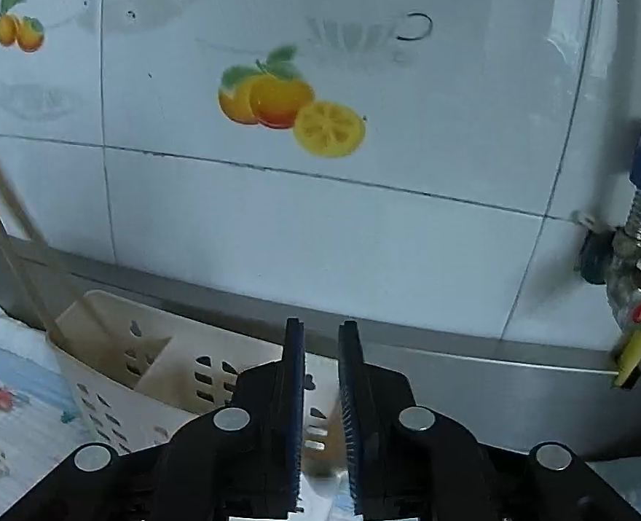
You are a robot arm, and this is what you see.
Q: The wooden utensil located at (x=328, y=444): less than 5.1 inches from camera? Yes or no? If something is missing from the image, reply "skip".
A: No.
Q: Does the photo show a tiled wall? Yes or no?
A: Yes.
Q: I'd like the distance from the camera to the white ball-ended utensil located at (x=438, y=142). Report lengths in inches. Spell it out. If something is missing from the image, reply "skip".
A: skip
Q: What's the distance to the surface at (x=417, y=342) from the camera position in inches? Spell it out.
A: Thirteen inches.
